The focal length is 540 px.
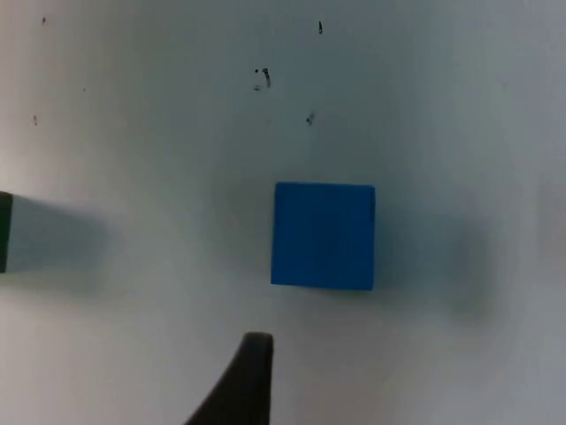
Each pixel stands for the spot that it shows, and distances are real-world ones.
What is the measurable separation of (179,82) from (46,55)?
90 millimetres

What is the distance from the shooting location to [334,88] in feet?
1.043

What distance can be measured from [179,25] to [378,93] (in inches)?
5.10

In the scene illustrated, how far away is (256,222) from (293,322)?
61mm

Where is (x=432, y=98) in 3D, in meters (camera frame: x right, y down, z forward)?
(0.086, -0.074, 0.309)

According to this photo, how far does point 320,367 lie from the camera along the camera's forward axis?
0.301 metres

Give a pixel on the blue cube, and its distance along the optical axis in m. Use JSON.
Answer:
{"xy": [325, 235], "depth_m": 0.259}

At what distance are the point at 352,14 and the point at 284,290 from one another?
16.8 centimetres

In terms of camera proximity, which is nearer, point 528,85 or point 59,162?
point 528,85

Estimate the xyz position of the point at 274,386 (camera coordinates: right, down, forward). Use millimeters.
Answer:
(-4, 89, 303)

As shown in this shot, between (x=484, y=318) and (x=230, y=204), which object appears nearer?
(x=484, y=318)

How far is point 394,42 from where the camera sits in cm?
31.6

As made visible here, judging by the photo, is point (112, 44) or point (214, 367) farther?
point (112, 44)

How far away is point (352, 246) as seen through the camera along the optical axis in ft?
0.841

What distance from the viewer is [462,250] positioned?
0.977 ft

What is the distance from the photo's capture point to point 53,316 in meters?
0.326

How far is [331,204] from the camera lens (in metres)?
0.260

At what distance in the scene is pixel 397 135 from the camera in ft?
1.016
